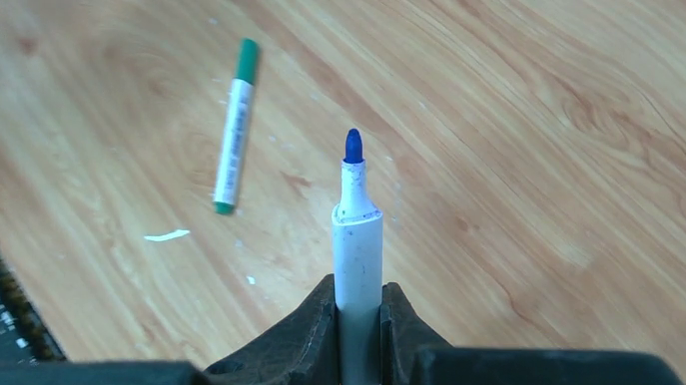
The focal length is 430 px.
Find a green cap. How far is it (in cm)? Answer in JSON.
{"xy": [250, 50], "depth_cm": 29.7}
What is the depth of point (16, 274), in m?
0.315
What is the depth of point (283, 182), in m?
0.287
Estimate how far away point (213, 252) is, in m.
0.289
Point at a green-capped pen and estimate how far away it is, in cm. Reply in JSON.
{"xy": [226, 192], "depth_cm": 28.3}
